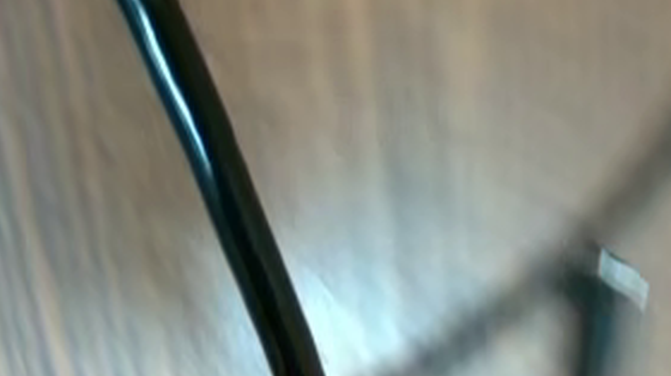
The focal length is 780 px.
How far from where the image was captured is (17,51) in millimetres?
127

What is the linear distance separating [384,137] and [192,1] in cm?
4.2

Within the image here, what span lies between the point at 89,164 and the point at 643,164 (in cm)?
10.8

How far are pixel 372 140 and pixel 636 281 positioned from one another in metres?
0.068

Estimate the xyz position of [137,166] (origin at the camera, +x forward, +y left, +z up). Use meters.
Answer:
(0.136, 0.035, 0.004)

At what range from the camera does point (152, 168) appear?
0.449 ft

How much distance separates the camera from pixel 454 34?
0.144 meters

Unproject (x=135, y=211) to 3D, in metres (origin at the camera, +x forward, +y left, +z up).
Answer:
(0.138, 0.035, -0.004)

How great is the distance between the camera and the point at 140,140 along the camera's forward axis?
13.5cm

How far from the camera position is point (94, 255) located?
138 mm

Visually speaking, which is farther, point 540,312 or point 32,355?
point 540,312

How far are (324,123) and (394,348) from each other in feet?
0.159

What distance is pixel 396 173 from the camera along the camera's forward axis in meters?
0.147

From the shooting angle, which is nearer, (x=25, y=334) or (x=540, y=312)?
(x=25, y=334)

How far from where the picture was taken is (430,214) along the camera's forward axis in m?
0.151

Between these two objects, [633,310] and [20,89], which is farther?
[633,310]

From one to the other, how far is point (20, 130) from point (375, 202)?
6.4 cm

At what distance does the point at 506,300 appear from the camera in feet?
0.524

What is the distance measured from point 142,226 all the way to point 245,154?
2.2 centimetres

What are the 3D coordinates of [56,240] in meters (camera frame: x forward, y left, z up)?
(0.136, 0.049, -0.009)

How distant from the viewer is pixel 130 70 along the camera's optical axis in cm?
13.2
